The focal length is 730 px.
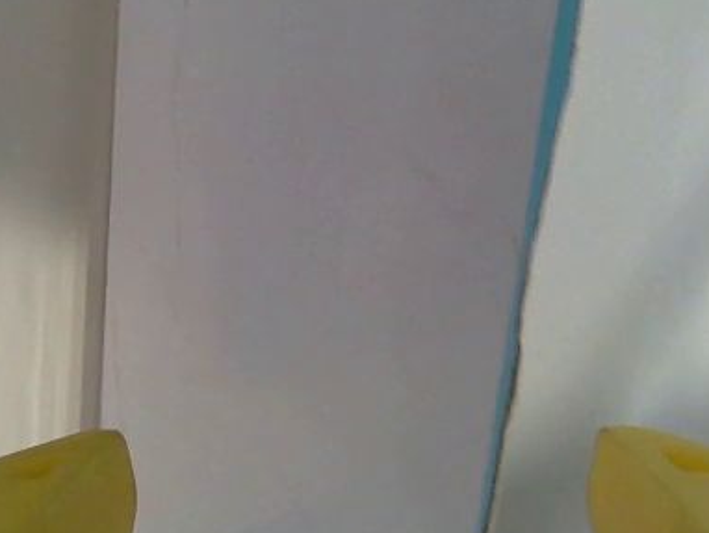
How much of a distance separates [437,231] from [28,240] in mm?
272

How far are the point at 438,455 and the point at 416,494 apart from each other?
0.87 inches

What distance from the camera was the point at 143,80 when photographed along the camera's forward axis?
43.3 centimetres

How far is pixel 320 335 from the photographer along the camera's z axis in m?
0.354

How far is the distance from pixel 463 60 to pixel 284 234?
4.95 inches

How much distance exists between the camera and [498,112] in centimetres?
28.9

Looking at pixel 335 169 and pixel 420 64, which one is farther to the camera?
pixel 335 169

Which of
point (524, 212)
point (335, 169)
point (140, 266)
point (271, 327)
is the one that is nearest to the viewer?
point (524, 212)

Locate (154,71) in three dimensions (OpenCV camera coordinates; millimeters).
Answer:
(-120, -117, 426)

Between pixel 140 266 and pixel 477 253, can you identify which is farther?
pixel 140 266

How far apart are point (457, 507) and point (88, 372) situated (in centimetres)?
27.7

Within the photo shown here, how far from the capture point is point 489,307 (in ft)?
0.973

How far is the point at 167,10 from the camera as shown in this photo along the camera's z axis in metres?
0.417

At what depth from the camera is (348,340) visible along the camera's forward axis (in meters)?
0.343

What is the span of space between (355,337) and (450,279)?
58 mm

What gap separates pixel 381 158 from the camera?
326 millimetres

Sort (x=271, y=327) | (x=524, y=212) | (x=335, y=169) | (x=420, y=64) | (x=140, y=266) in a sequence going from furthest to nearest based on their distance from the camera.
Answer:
(x=140, y=266) > (x=271, y=327) > (x=335, y=169) > (x=420, y=64) > (x=524, y=212)

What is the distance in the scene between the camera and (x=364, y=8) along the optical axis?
0.328 meters

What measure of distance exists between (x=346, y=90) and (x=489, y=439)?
0.545 feet

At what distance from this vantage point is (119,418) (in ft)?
1.499

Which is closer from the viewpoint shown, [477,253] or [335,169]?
[477,253]

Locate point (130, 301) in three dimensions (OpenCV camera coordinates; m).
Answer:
(-0.136, 0.021, 0.447)

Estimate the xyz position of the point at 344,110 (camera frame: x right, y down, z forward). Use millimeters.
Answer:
(-5, -73, 338)
